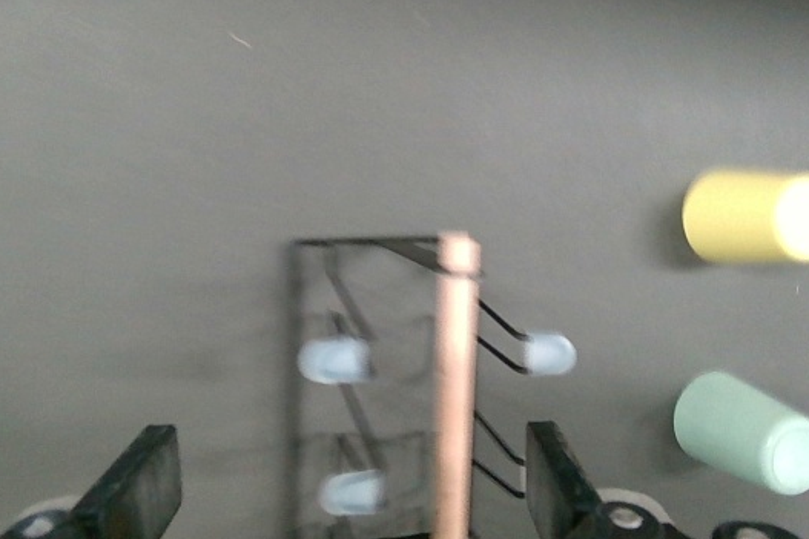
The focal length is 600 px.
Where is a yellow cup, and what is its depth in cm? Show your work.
Pixel: (746, 215)
Opposite edges: (761, 171), (761, 261)
Size in the image = 261 - 171 = 90 px
True size: about 6.9 cm
Distance from the camera = focal length * true size / size in the image = 600 * 6.9 / 90 = 46.0 cm
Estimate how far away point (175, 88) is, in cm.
39.7
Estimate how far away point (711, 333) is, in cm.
49.6
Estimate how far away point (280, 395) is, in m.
0.42
